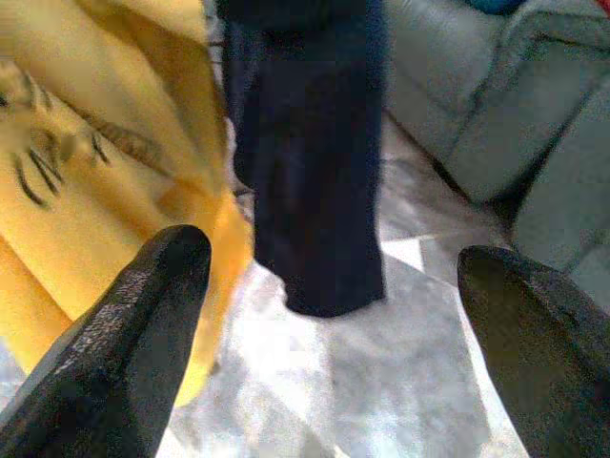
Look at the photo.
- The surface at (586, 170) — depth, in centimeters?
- 80.1 centimeters.
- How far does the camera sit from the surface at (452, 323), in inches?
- 35.1 inches.
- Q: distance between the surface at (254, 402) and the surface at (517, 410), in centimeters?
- 73.7 centimeters.
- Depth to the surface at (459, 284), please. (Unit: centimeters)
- 10.4 centimeters.
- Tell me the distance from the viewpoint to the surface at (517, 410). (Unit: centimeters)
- 7.7 centimeters.
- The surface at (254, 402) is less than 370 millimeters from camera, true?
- No.
